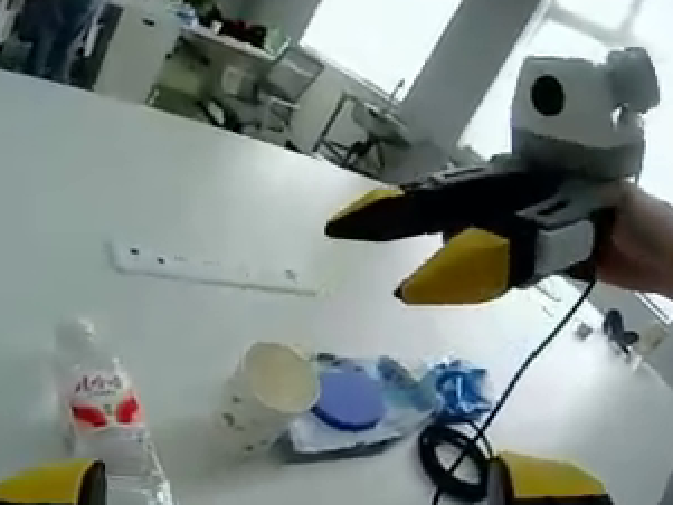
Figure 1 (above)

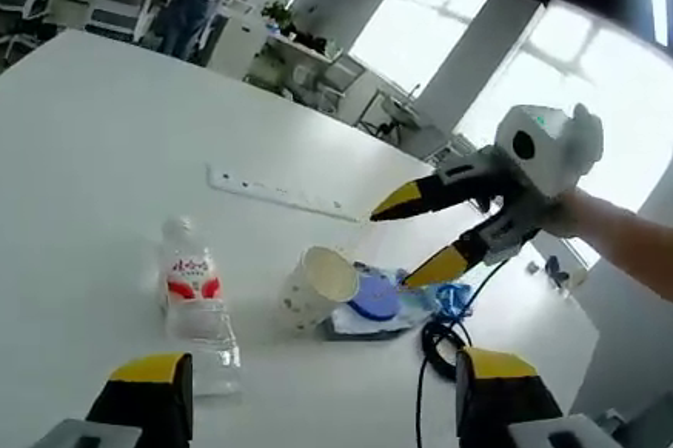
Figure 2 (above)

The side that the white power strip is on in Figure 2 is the left.
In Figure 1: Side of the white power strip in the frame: left.
